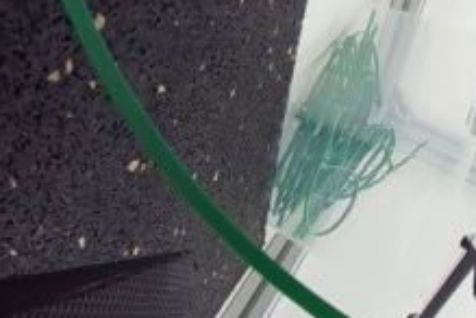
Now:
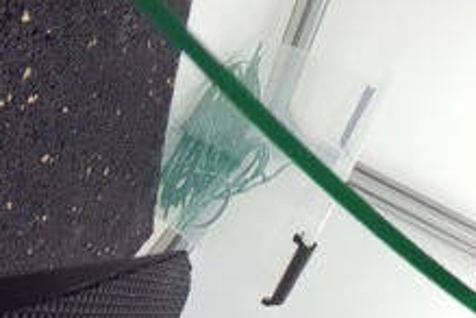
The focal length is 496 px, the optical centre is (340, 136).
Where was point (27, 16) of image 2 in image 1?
out of view
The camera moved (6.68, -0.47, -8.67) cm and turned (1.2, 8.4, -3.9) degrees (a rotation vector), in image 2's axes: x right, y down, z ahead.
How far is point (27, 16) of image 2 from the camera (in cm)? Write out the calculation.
In image 1: out of view, so can't triangulate
Depth ~ 18.6 cm
